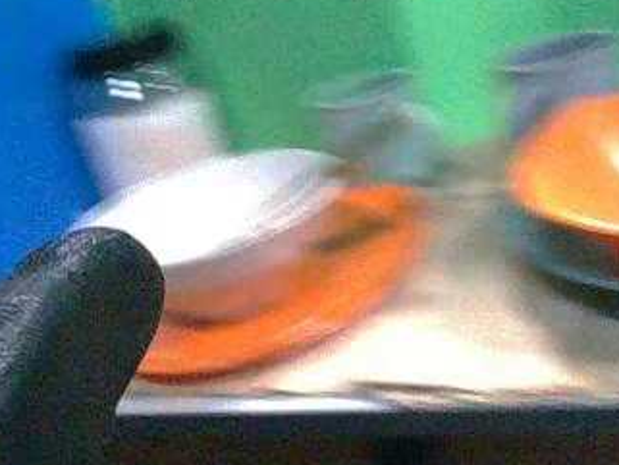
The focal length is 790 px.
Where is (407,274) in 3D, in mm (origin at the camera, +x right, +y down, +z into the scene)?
(58, 25, 466)

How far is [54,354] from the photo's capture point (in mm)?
73

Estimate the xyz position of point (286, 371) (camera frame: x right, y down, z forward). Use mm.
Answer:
(-12, 70, 402)

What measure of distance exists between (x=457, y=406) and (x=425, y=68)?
1.154 ft

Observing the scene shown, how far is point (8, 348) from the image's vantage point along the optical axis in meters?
0.069

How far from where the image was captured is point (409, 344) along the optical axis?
0.400 meters

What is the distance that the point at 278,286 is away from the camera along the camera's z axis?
450 millimetres

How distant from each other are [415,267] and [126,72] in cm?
30.5

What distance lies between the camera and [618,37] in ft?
1.751

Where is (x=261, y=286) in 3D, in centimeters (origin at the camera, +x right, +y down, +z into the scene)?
(-2.7, 3.0, 43.8)

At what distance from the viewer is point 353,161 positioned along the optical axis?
1.893 ft

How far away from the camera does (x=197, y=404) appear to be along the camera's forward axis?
392mm

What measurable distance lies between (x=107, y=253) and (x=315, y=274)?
39.8 cm

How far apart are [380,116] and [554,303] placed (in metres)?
0.209

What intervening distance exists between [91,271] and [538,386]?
292 mm

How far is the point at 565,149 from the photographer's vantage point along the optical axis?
436 millimetres

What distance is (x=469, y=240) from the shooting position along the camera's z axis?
0.485 m

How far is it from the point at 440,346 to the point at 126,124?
35.8 cm
